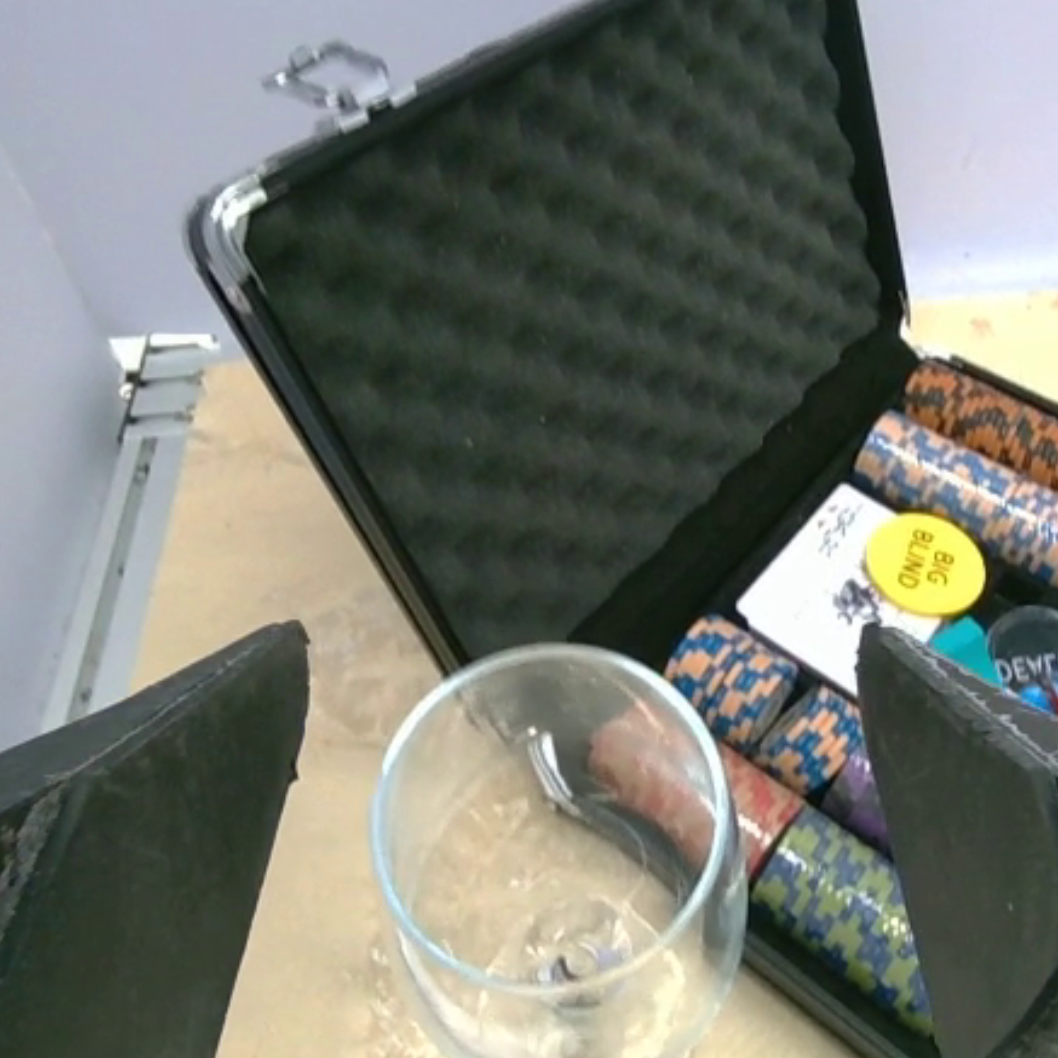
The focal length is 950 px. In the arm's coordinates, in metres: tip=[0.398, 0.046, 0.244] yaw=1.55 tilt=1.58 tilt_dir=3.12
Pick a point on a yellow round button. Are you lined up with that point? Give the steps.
Yellow round button: pixel (923, 558)
Where the gripper would land if lowered straight down: (620, 1019)
Offset right in the picture ≈ 0.130 m
Offset up in the picture ≈ 0.166 m
Picture right, in the arm's axes = (cos(yaw), sin(yaw)) = (cos(1.55), sin(1.55)) = (0.021, 1.000)
Picture up, in the arm's axes = (-sin(yaw), cos(yaw)) = (-1.000, 0.021)
Move = offset right · picture right + offset up · picture up = 0.130 · (0.021, 1.000) + 0.166 · (-1.000, 0.021) = (-0.163, 0.133) m
New position = tip + move = (0.398, 0.046) + (-0.163, 0.133) = (0.235, 0.179) m
Distance to move = √((-0.163)² + 0.133²) = 0.210 m
Lined up (within 0.02 m)? 0.210 ≥ 0.02, so no
